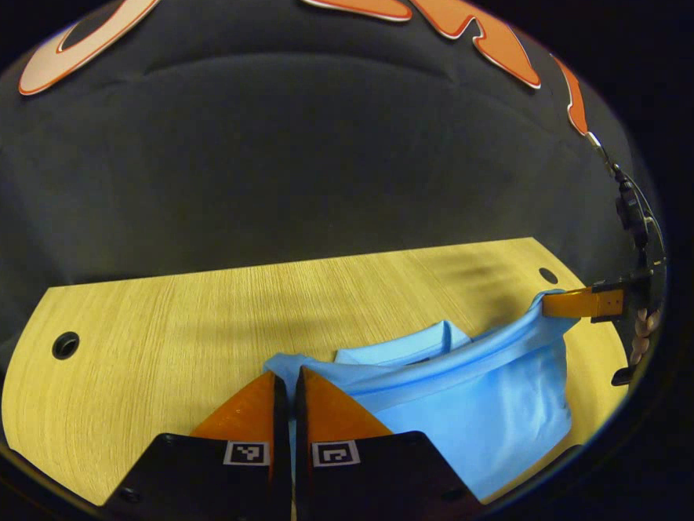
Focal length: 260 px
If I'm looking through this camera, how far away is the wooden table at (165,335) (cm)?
22.1 cm
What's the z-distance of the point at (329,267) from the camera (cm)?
36.7 cm
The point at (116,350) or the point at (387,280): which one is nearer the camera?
the point at (116,350)
